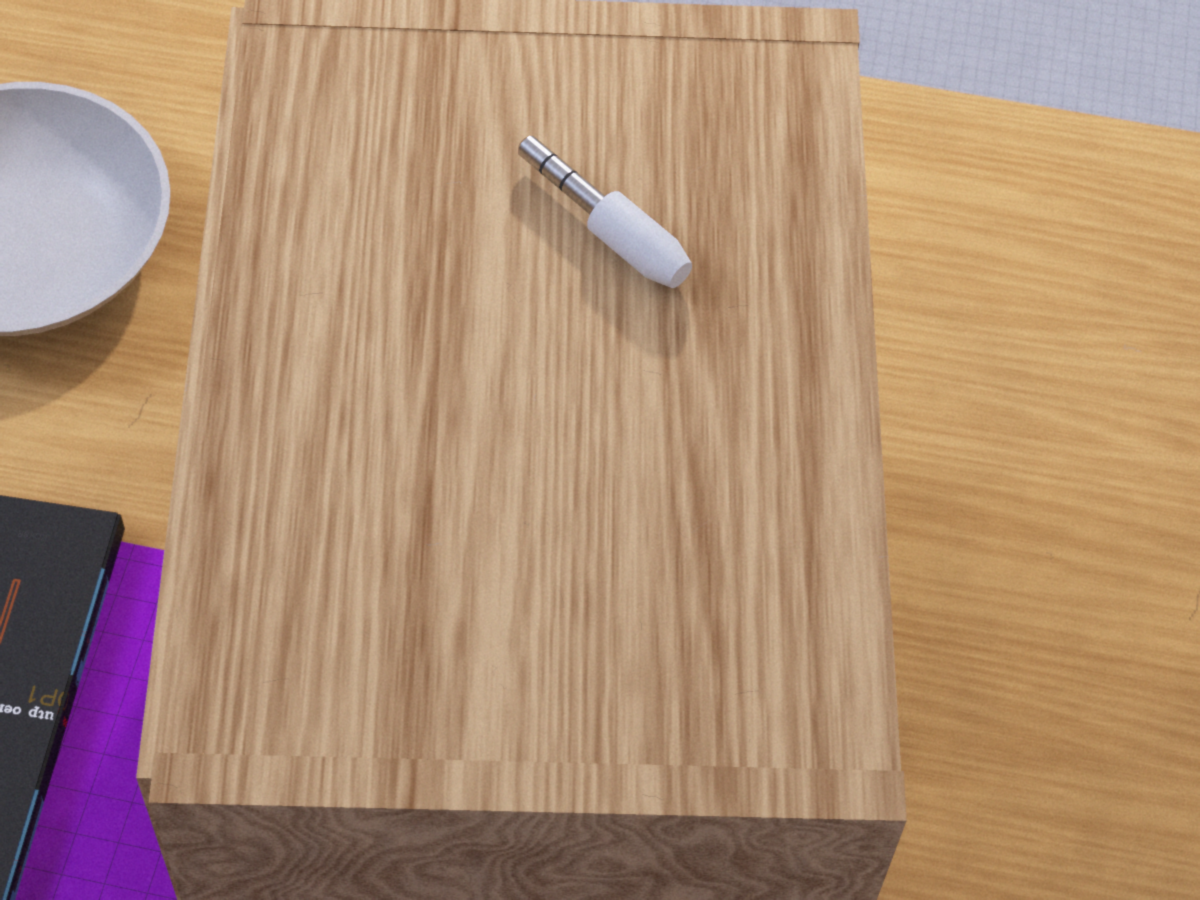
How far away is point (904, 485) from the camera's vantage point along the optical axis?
0.830m

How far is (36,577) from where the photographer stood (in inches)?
30.93

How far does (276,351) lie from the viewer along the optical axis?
58.3cm

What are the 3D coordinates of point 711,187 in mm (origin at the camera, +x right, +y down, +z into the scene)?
(29, -69, 614)

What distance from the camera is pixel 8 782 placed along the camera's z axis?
747 millimetres

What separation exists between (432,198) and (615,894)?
184 millimetres

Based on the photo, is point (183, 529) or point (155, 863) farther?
point (155, 863)

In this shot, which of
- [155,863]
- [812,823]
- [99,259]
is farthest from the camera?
[99,259]

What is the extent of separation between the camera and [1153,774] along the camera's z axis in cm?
77.5

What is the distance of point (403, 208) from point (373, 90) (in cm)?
4.0

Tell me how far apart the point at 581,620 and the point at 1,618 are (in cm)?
30.2

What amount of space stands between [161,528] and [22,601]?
0.056 metres

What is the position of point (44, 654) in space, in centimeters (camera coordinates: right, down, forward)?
(-18.3, 6.7, 77.1)

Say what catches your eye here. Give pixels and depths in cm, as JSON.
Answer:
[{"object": "plug", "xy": [614, 219], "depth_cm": 59.3}]

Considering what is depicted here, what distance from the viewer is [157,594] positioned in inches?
31.35

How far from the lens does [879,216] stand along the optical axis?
0.892 meters

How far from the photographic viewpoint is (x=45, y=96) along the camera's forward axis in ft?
2.872

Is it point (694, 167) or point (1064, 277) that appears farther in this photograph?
point (1064, 277)
